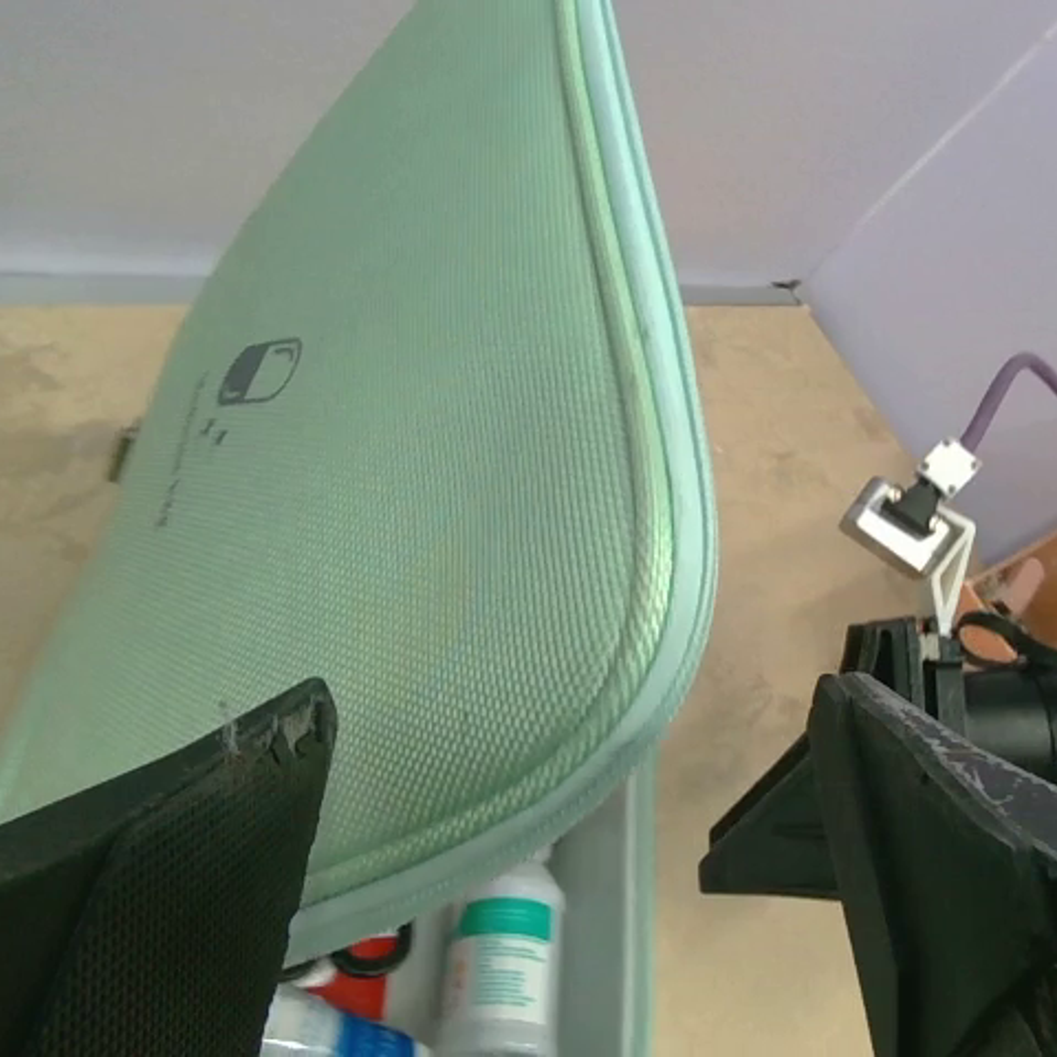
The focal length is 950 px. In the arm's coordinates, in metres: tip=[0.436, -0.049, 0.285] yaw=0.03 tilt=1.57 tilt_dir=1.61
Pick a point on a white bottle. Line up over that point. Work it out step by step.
White bottle: at (505, 941)
Spot straight below the gripper: (589, 697)
Error right in the image: about 0.097 m, ignoring height (the point only appears left of the landing spot because of the viewpoint)
Error up in the image: about 0.046 m, ignoring height (the point only appears below the landing spot because of the viewpoint)
Image right, in the arm's axes = (cos(yaw), sin(yaw)) = (cos(0.03), sin(0.03)) = (1.000, 0.030)
Image up, in the arm's axes = (-sin(yaw), cos(yaw)) = (-0.030, 1.000)
Move = error right * image right + error up * image up = 0.097 * (1.000, 0.030) + 0.046 * (-0.030, 1.000) = (0.096, 0.049) m
Target = tip + move = (0.436, -0.049) + (0.096, 0.049) = (0.532, 0.000) m
Length of the move = sqrt(0.096^2 + 0.049^2) = 0.108 m
Lined up before the move (within 0.02 m)? 0.108 >= 0.02, so no
